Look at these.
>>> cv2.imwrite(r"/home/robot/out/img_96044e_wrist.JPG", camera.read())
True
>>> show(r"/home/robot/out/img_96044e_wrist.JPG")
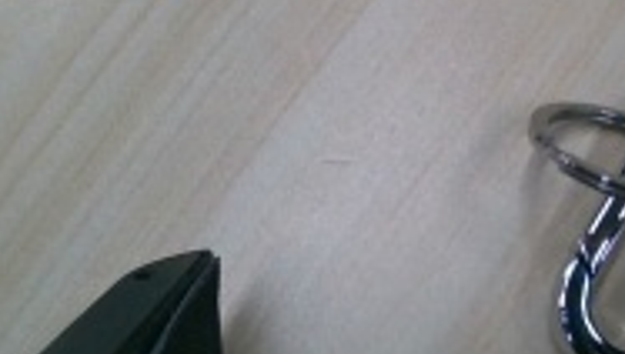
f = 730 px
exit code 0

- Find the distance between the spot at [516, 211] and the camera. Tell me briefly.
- Approximately 4.5 in.
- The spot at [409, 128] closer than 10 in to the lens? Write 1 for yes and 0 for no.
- 1
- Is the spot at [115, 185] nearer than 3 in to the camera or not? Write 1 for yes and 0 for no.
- 0
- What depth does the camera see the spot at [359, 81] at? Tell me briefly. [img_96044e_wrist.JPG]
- Roughly 5.0 in from the viewpoint.
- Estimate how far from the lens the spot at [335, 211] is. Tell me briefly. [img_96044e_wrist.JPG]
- It's 4.7 in away.
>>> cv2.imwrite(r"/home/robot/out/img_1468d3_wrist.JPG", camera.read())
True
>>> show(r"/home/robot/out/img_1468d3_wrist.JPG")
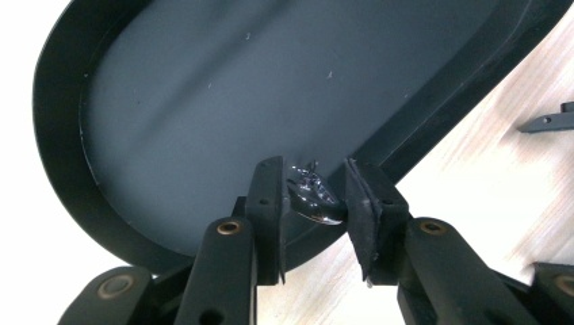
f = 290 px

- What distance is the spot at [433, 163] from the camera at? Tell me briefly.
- Close to 6.7 in.
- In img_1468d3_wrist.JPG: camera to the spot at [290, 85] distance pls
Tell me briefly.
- It's 6.3 in away.
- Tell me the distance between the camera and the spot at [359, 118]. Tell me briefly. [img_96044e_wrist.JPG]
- The depth is 4.9 in.
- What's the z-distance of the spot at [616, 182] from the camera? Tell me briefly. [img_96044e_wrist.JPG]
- Looks like 4.4 in.
